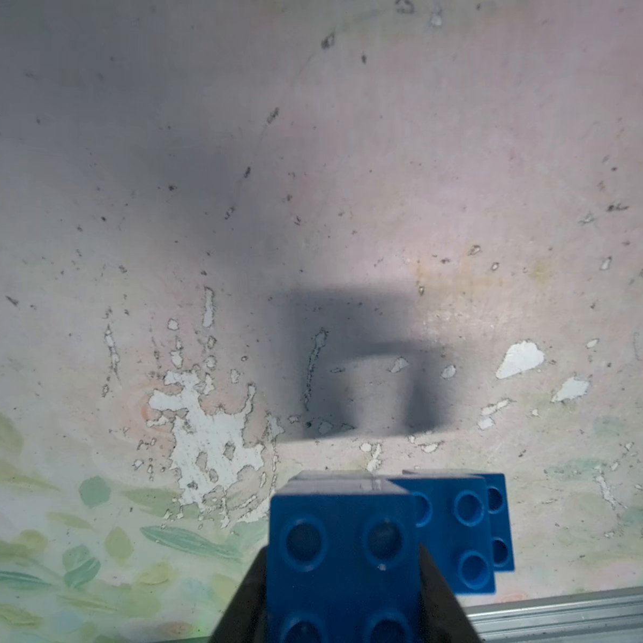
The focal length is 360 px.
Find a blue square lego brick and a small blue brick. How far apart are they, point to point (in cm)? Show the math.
Blue square lego brick: at (344, 572), depth ≈ 6.9 cm
Small blue brick: at (505, 518), depth ≈ 13.8 cm
Difference across the image ≈ 6.6 cm
Depth difference = 13.8 - 6.9 = 6.9 cm
Straight-line distance = √(difference across the image² + depth difference²) = √(6.6² + 6.9²) = 9.5 cm
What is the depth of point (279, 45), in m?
0.095
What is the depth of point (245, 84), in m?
0.100
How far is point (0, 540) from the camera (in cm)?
21.3
